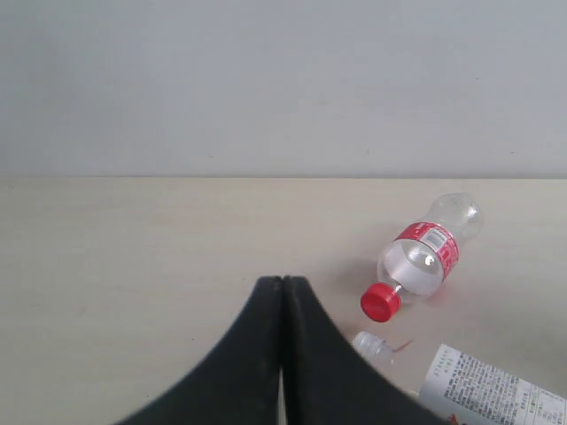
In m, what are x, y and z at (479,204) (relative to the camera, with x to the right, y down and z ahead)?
(0.292, 0.018, 0.647)

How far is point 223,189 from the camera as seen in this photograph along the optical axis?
0.666 m

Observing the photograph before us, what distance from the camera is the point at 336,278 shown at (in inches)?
18.81

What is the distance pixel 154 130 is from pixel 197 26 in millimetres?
168

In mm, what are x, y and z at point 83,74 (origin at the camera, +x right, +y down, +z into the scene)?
(-277, -165, 616)

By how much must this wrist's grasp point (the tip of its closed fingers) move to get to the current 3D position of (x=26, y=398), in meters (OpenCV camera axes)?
(-0.197, 0.125, 0.216)

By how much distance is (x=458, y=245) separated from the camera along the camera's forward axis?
0.499 meters

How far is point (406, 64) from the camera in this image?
64.1 cm

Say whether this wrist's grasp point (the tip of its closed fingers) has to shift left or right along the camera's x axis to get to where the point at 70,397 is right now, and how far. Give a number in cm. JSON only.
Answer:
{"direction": "left", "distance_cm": 16.4}

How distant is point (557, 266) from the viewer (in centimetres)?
51.3

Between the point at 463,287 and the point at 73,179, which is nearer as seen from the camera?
the point at 463,287

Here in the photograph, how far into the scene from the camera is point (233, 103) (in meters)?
0.651

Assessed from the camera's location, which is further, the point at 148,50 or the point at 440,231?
the point at 148,50

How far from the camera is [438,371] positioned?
0.947ft

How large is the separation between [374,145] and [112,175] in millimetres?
421

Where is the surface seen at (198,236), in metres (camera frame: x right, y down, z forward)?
(-0.105, 0.055, 0.545)

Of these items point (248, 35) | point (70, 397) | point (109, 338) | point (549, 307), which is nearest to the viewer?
point (70, 397)

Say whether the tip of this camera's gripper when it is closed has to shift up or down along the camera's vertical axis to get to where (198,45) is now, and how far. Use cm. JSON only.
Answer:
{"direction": "up", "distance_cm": 23.6}

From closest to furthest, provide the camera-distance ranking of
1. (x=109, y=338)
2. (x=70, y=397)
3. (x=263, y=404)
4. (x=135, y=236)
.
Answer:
(x=263, y=404) → (x=70, y=397) → (x=109, y=338) → (x=135, y=236)

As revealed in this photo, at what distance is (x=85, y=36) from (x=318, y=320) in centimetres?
61.6

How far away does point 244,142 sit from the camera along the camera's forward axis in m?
0.684

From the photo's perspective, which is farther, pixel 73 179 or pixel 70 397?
pixel 73 179

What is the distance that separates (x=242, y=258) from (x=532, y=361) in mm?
300

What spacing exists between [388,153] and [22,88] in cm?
55.3

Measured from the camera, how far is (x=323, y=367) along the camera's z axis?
2.91 inches

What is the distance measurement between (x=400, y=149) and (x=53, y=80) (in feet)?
1.735

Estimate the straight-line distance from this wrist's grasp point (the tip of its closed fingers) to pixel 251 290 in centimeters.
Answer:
34.5
